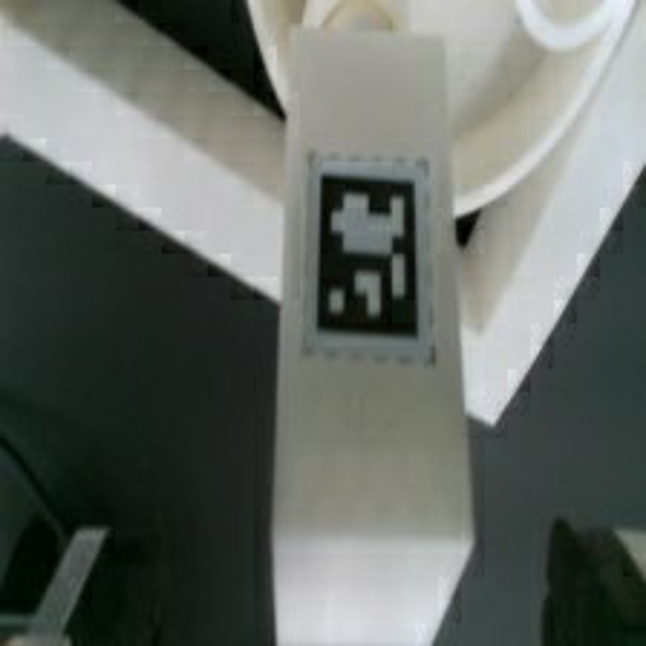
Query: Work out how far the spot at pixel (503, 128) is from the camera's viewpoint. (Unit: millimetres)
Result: 131 millimetres
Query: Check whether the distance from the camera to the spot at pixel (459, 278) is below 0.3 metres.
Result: Yes
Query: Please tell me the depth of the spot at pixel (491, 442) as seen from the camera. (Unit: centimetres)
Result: 21.1 centimetres
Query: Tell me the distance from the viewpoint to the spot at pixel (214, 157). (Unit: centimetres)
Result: 12.9 centimetres
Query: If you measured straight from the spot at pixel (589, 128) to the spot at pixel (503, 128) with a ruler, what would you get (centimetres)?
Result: 2.2 centimetres
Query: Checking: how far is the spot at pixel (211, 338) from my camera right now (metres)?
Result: 0.192 metres
